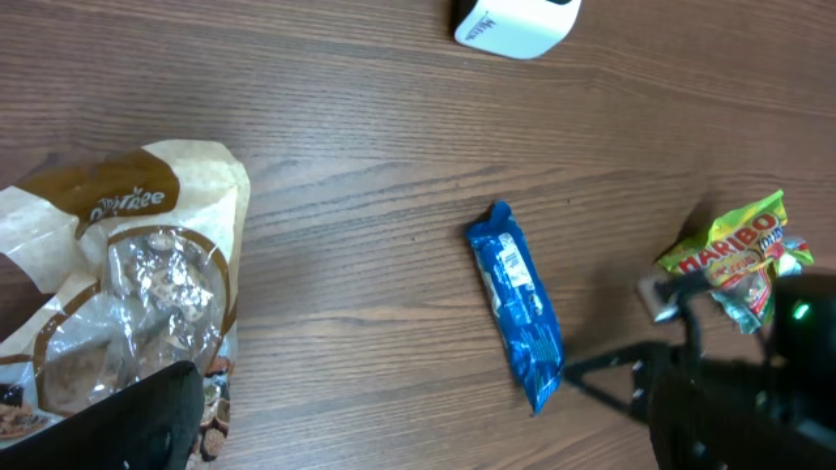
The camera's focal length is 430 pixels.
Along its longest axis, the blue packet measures 17.4 centimetres.
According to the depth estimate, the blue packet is 37.3 centimetres from the camera.
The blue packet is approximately 5.0 centimetres in width.
